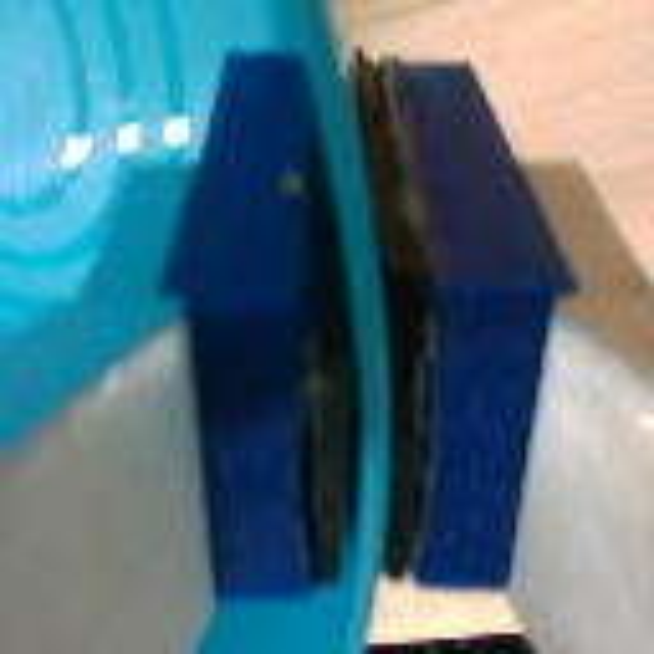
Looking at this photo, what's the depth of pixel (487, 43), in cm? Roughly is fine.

~40 centimetres

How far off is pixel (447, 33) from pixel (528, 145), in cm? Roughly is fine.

~8 centimetres

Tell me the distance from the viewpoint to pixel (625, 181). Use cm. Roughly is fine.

~43 centimetres

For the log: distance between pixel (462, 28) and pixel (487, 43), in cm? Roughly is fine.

~2 centimetres

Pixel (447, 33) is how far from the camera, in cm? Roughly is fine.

~40 centimetres

